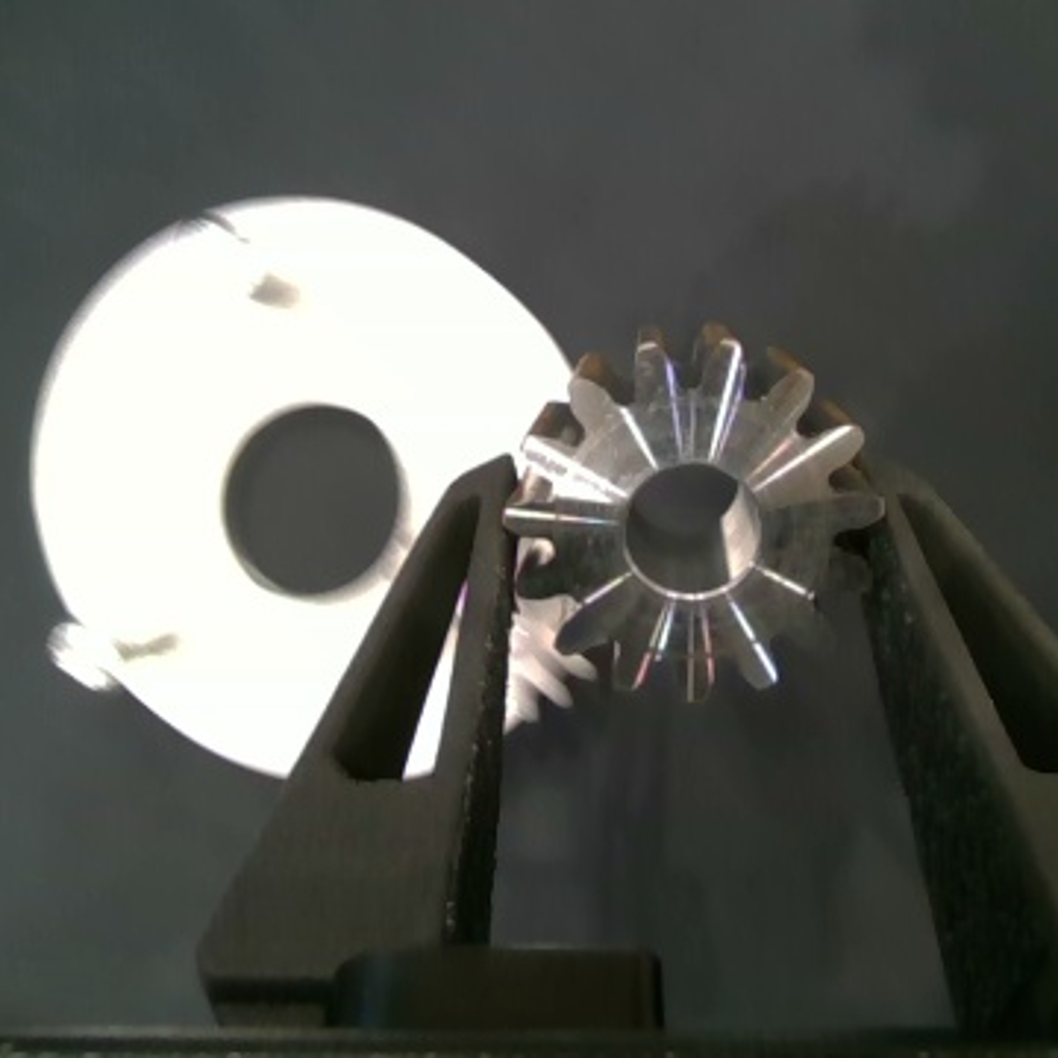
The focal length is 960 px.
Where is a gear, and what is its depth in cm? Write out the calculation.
Location: (700, 577)
Endpoints: (536, 426), (819, 590)
Apparent size = sqrt((819 - 536)^2 + (590 - 426)^2) = 327 px
Real size ≈ 3.7 cm
Distance = focal length * real size / apparent size = 960 * 3.7 / 327 = 10.9 cm
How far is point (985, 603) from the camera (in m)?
0.10
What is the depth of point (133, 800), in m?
0.25
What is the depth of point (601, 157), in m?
0.22
